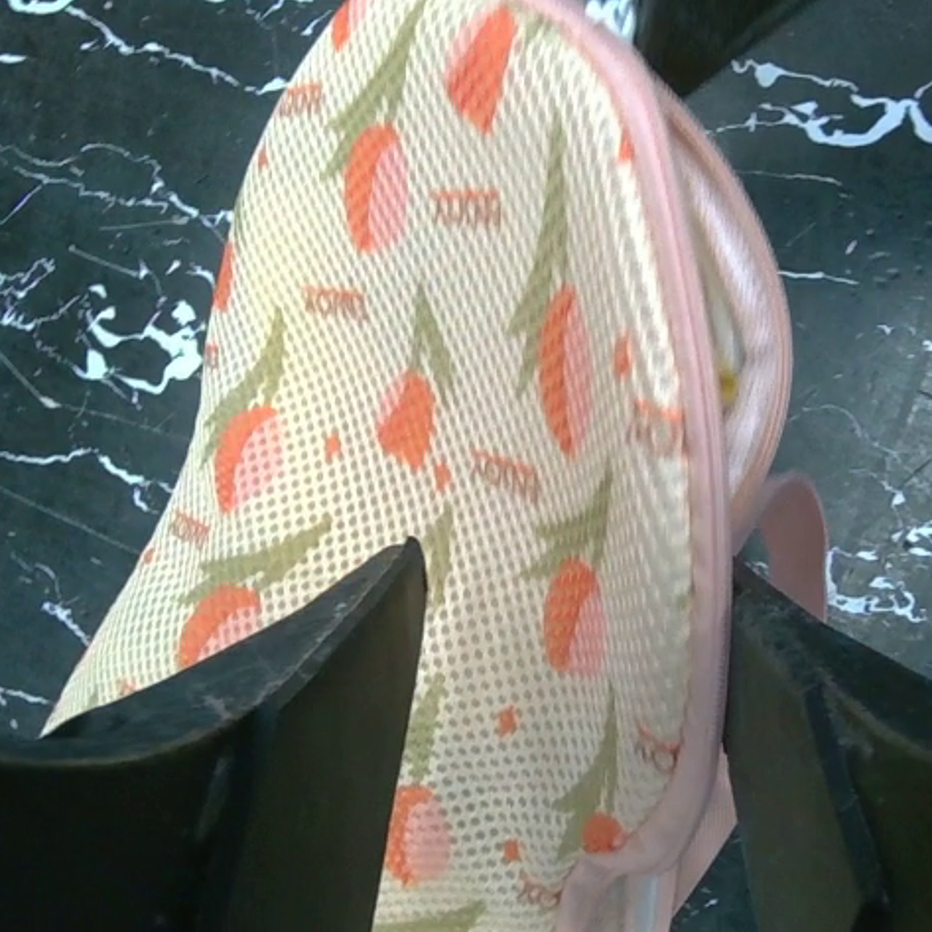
Would the gripper have to move left or right to meet the bag at (497, 345)?
It's left for the bag at (497, 345).
Need depth of the bag at (497, 345) from the camera. (in metres)
That's 0.146m.
